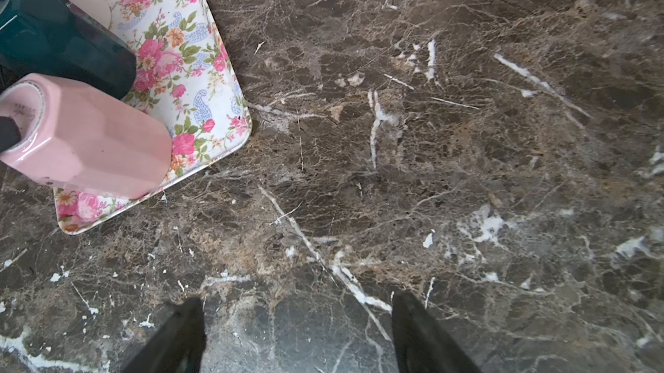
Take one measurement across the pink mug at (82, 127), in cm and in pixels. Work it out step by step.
True span ≈ 7.7 cm
Edge pixels: (68, 189), (92, 86)
Apparent span = √((92 - 68)² + (189 - 86)²) = 106 px
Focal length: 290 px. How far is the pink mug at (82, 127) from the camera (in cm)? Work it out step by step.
Distance from the camera = focal length · true span / apparent span = 290 · 7.7 / 106 = 21.1 cm
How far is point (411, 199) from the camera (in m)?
0.243
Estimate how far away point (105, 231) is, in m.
0.289
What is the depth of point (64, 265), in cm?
28.8
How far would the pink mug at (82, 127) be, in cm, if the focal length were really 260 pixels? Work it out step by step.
Distance from the camera = focal length · true span / apparent span = 260 · 7.7 / 106 = 18.9 cm
